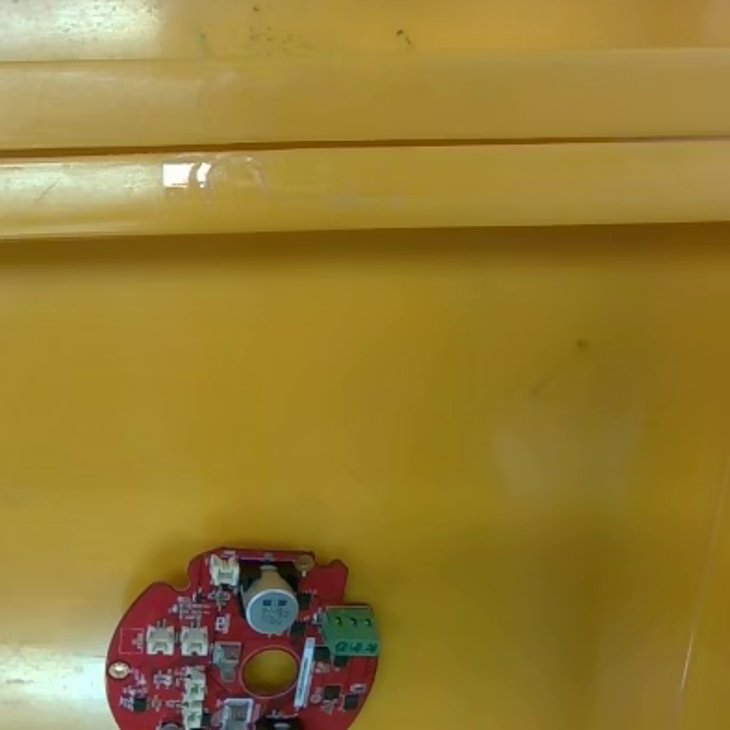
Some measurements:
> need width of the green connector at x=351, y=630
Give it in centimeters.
1.8 cm, roughly.
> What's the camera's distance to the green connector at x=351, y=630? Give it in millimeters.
235 mm.
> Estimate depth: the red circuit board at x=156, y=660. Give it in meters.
That's 0.231 m.
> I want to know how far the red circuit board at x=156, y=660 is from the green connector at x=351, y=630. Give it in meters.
Close to 0.063 m.
